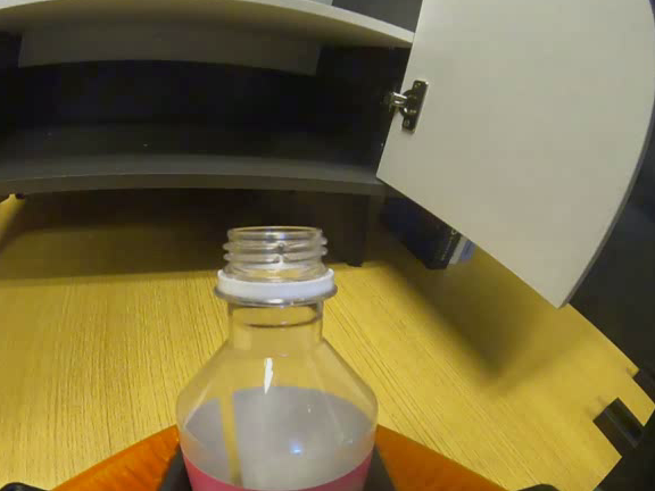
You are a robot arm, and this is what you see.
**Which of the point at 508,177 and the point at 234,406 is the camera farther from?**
It's the point at 508,177.

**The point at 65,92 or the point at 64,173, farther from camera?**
The point at 65,92, by depth.

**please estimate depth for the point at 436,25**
Roughly 28.5 cm.

